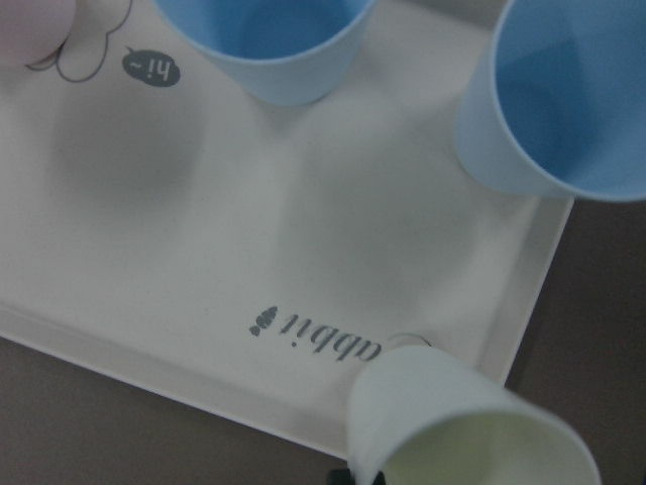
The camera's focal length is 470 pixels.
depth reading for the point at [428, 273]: 21.9 centimeters
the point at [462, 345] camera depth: 21.9 centimeters
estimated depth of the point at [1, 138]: 22.3 centimeters
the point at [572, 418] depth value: 22.1 centimeters
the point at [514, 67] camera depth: 20.3 centimeters
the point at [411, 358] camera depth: 21.1 centimeters
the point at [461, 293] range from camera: 21.9 centimeters
